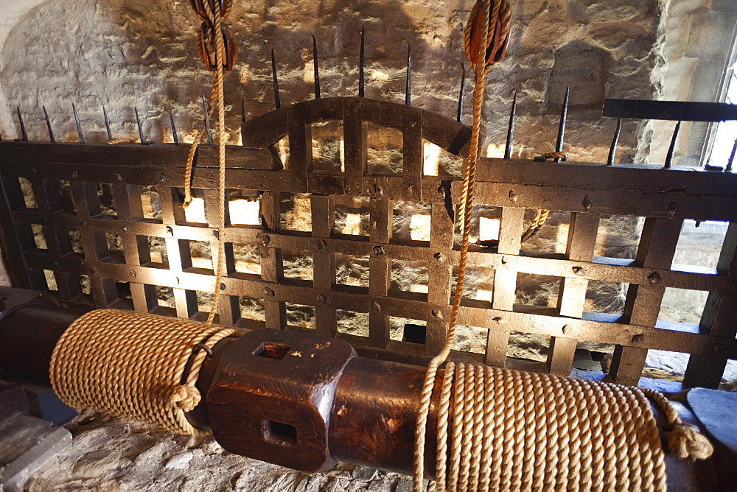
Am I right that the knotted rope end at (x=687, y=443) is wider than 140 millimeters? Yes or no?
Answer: no
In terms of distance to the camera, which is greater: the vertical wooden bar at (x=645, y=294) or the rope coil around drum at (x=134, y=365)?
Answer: the vertical wooden bar
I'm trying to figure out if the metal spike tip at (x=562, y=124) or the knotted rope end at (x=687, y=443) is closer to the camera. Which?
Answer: The knotted rope end sits closer.
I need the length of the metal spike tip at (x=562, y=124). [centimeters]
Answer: Maybe 28.5 centimeters.
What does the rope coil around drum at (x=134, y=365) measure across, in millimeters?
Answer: Around 485 millimeters across.
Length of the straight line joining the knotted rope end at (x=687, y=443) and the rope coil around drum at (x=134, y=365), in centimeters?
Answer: I get 157.7 centimeters.
